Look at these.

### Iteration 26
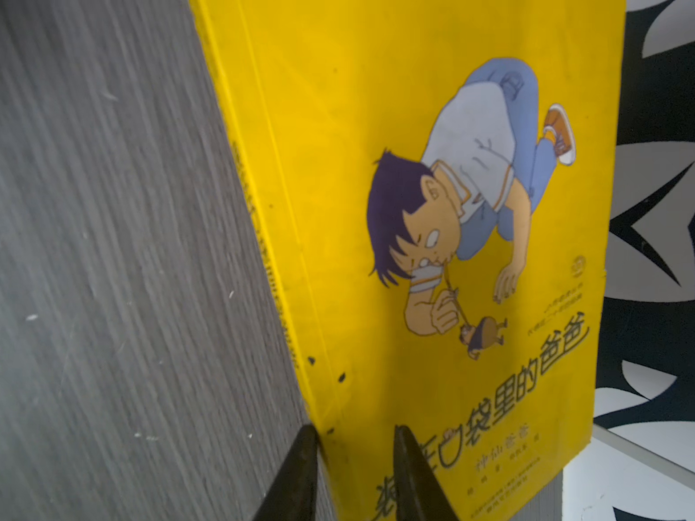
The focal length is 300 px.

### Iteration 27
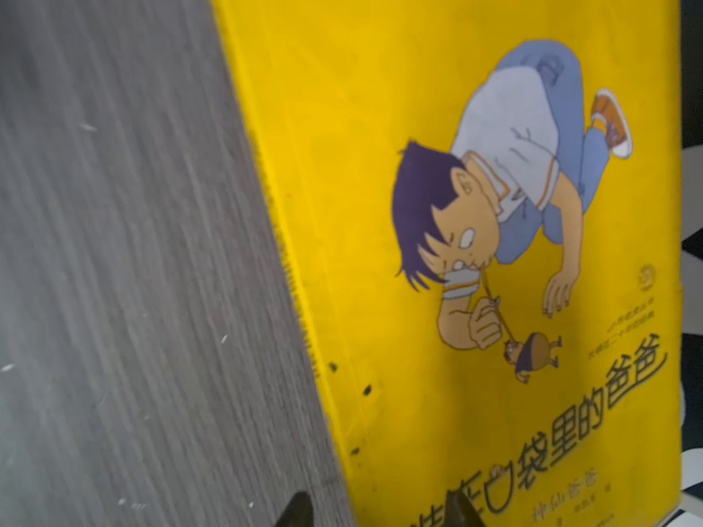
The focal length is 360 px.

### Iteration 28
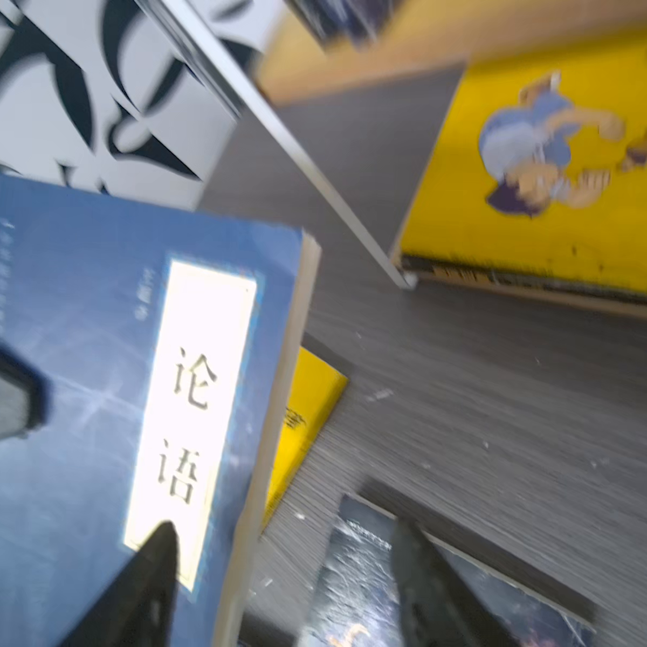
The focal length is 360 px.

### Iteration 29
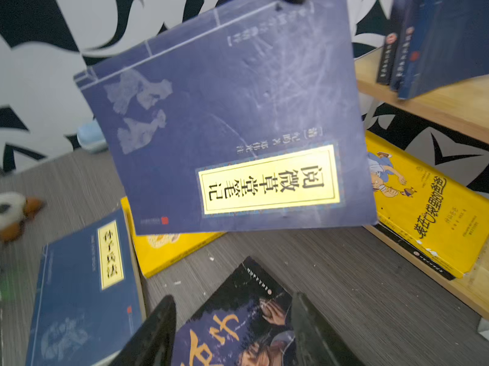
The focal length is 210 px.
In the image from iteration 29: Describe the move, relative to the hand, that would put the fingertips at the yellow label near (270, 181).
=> Right: 2.5 centimetres, up: 2.8 centimetres, forward: 6.2 centimetres.

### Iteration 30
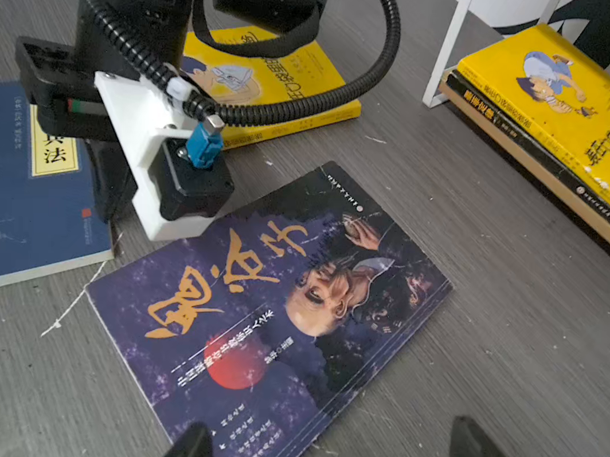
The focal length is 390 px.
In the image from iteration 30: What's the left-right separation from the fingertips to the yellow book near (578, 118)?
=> Right: 24.1 centimetres.

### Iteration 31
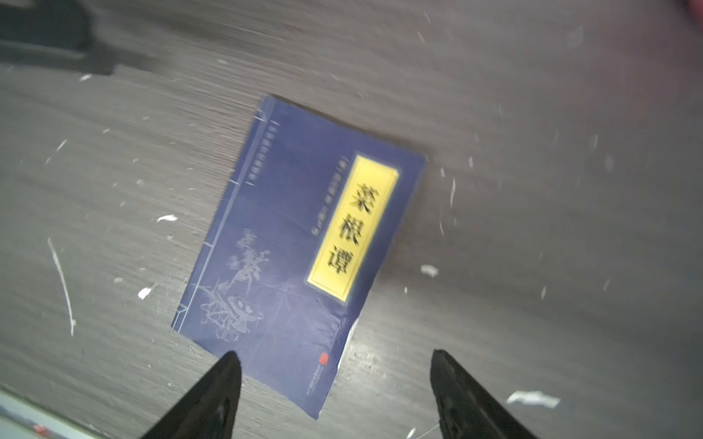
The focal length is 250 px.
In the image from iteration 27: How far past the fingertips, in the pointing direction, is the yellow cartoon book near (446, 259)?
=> About 3.6 centimetres.
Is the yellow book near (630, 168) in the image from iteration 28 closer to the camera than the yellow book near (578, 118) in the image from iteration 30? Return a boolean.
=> True
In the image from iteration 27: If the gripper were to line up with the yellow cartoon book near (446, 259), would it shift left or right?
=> Right.
